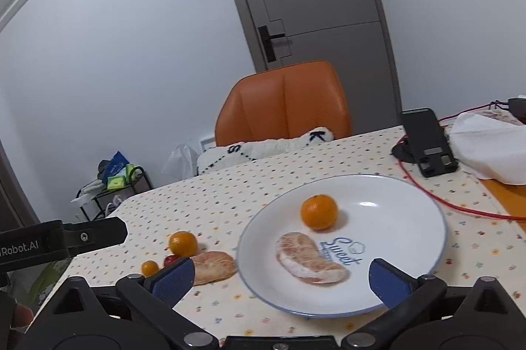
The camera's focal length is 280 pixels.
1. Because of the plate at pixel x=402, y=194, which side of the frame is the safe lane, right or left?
Left.
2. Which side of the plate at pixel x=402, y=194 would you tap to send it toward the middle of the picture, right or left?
Right.
